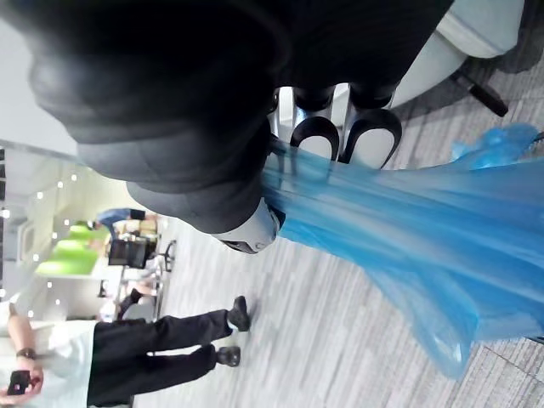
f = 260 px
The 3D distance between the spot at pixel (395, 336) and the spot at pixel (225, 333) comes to 1002 mm.
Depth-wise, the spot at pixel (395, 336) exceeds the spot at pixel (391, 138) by 518 mm.
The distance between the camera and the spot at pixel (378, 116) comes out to 103 mm.
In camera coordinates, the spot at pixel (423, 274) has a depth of 119 mm.
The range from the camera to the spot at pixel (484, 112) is 534 mm.
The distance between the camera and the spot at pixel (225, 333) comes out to 1395 mm.
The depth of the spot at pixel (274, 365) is 1087 mm.
